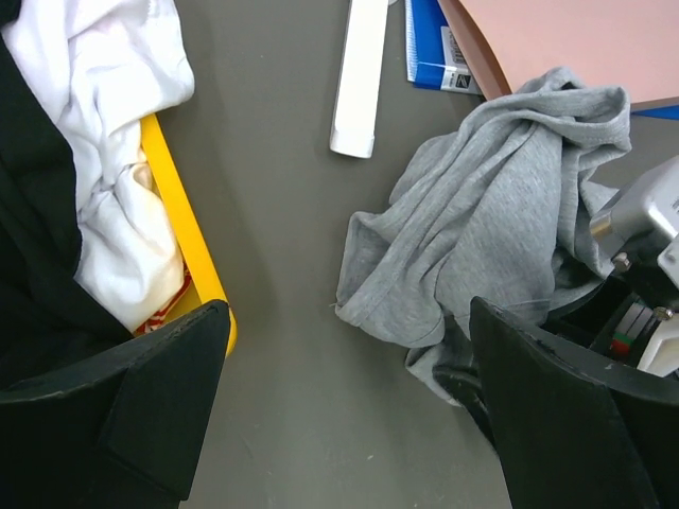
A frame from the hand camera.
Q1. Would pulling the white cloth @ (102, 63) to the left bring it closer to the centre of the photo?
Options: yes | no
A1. no

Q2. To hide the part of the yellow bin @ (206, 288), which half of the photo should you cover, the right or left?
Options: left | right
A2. left

